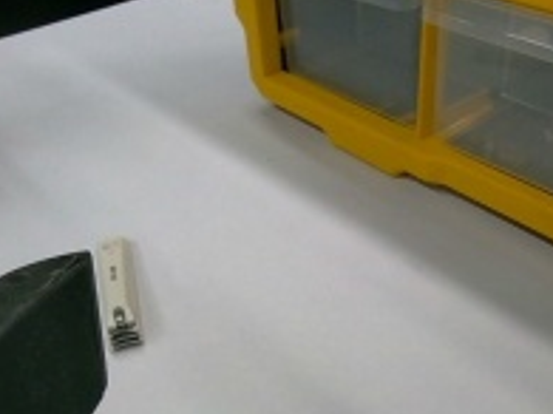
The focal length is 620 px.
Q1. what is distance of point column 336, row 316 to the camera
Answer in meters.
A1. ~0.257 m

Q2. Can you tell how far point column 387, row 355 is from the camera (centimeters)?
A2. ~23.6 cm

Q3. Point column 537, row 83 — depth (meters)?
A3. ~0.252 m

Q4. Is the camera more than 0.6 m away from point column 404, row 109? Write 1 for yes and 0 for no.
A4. 0

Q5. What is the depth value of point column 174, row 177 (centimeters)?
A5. ~35.7 cm

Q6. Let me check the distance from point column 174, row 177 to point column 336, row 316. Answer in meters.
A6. ~0.143 m

